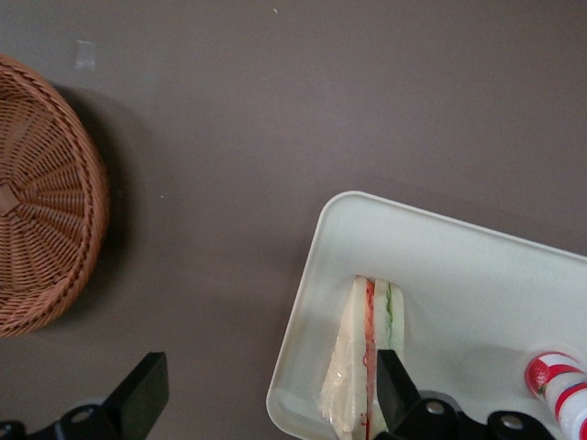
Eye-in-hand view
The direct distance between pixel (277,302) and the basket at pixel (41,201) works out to 28 centimetres.
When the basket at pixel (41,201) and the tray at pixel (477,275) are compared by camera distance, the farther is the basket.
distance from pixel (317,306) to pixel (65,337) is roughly 31 centimetres
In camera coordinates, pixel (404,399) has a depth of 11 centimetres.
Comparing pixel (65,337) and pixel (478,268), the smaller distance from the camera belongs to pixel (478,268).
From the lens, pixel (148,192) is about 38 centimetres away.
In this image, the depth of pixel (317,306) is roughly 36 centimetres.
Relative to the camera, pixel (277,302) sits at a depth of 37 centimetres.
